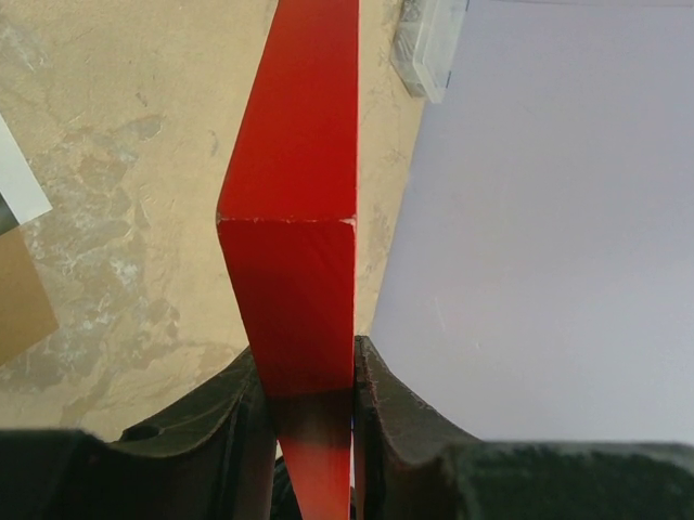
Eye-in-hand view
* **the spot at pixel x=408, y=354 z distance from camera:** 0.84 m
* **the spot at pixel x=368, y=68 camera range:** 0.54 m
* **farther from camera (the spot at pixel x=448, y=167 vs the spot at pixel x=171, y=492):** the spot at pixel x=448, y=167
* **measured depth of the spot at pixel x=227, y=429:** 0.07 m
